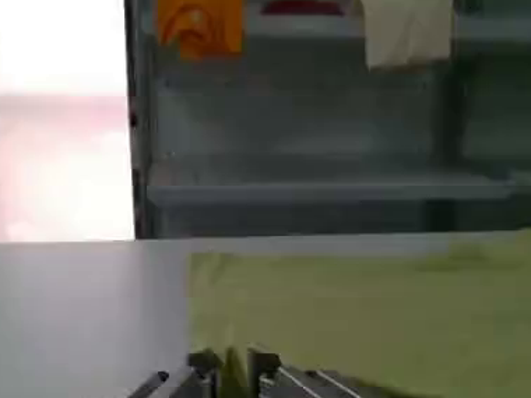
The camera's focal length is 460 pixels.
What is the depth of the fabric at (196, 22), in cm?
96.3
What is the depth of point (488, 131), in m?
1.33
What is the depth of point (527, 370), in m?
0.29
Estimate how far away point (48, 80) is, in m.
1.53
